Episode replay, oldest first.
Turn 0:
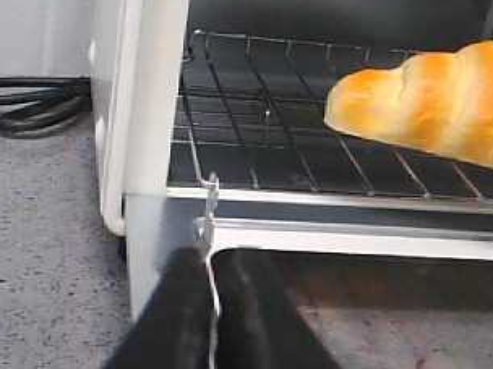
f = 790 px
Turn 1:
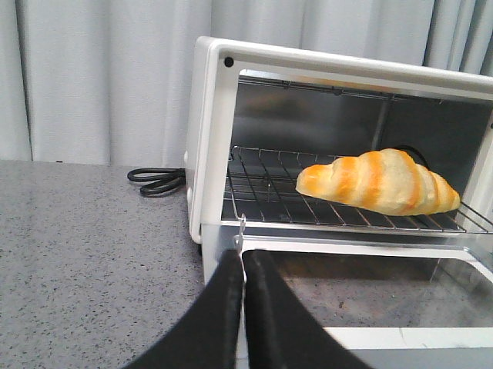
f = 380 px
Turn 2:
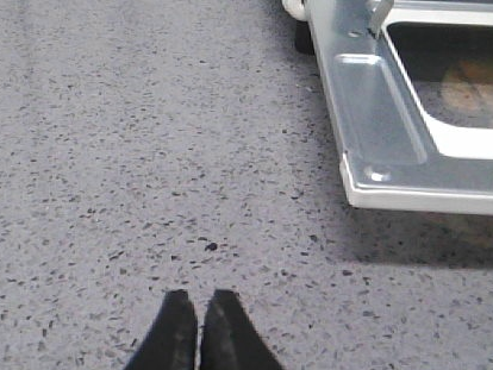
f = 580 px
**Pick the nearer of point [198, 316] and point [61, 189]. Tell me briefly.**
point [198, 316]

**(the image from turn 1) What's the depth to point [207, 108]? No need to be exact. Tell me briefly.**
I'd estimate 0.30 m.

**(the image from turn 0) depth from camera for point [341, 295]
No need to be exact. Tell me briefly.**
0.38 m, roughly.

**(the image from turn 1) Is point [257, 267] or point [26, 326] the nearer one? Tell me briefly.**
point [257, 267]

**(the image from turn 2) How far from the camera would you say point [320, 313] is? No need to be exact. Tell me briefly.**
I'd estimate 0.18 m.

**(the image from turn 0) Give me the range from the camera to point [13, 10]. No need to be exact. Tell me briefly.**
0.57 m from the camera.

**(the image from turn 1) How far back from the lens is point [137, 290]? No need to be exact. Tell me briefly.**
I'd say 0.31 m.

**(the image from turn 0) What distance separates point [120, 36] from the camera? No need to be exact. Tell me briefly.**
Depth: 0.31 m.

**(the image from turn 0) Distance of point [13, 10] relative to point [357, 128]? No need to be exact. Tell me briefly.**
approx 0.33 m

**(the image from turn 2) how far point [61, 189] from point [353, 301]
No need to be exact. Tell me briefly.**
Close to 0.11 m.

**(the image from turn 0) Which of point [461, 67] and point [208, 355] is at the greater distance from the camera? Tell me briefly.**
Point [461, 67] is the farther one.

